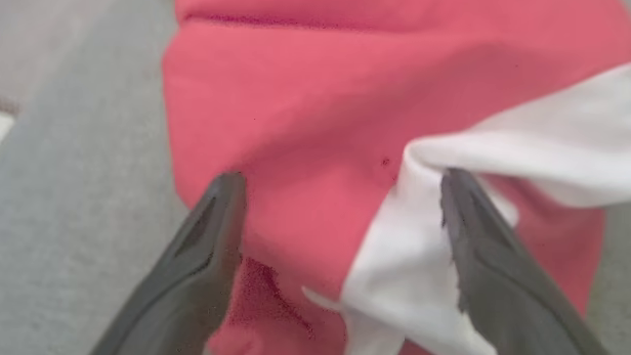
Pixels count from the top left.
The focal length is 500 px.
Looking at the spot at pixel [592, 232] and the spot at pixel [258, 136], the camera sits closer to the spot at pixel [258, 136].
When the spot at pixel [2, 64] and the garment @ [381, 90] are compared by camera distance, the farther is the spot at pixel [2, 64].
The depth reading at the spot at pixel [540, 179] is 111mm.
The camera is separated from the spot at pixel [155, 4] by 230mm.
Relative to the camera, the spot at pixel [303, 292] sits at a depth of 123mm.
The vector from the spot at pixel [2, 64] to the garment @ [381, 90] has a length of 774mm.
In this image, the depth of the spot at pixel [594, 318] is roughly 141mm.
